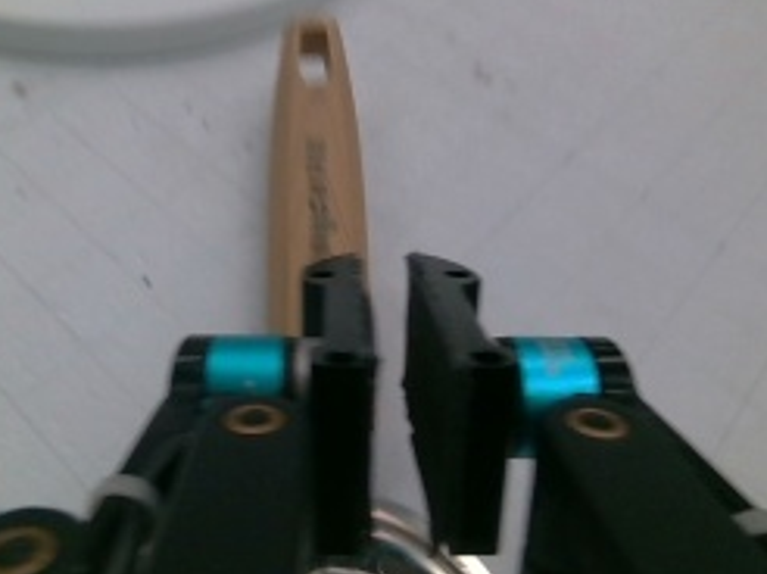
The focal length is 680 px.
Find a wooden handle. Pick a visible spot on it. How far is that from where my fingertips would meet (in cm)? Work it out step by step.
Where the fingertips would meet: at (375, 325), depth ≈ 11.4 cm
Wooden handle: at (319, 229), depth ≈ 15.5 cm
Ahead = object depth - fingertip depth = 15.5 - 11.4 = 4.1 cm
Right of the fingertips ≈ -0.9 cm
Down from the fingertips ≈ -1.9 cm
Total distance = √(ahead² + right² + down²) = √(4.1² + (-0.9)² + (-1.9)²) = 4.6 cm
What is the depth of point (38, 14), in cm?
21.2
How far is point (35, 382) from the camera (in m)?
0.15
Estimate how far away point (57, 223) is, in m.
0.18
